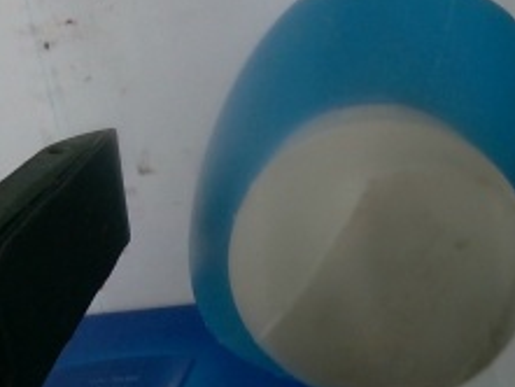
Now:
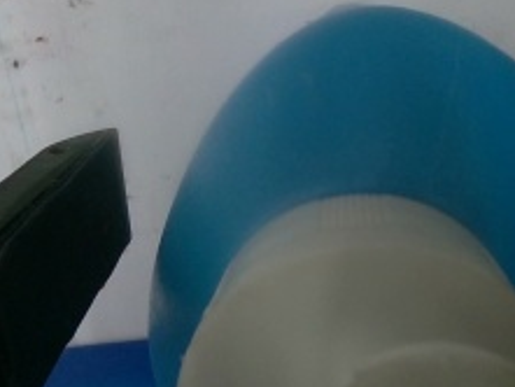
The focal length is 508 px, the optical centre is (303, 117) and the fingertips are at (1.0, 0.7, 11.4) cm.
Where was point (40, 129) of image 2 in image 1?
[69, 107]
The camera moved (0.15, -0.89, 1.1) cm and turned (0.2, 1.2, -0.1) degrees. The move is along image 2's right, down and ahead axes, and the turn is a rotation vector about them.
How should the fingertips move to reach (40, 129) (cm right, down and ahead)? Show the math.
Same point in image 1: (69, 107)
Lens distortion: small
Corrected for the turn = (69, 107) rotated by (-0.2, -1.2, 0.1) degrees = (56, 108)
Parallax in y = 108 - 129 = -21 px
Pixels from centre = 108 - 117 = -9 px
Depth = (focal length * move down - pixels from centre * move ahead) / parallax = (508 * (-0.89) - (-9) * 1.1) / (-21) = (-452.12 - (-9.9)) / (-21) = -442.22 / (-21) = 21.1 cm
Right of the camera = (x - centre x) * depth / focal length = (40 - 303) * 21.1 / 508 = -10.9 cm
Down from the camera = (y - centre y) * depth / focal length = (129 - 117) * 21.1 / 508 = 0.5 cm
Offset = (right, down, depth) - fingertips = (-10.9, 0.5, 21.1) - (1.0, 0.7, 11.4) = (-11.9, -0.2, 9.7) cm
Between the fingers? no
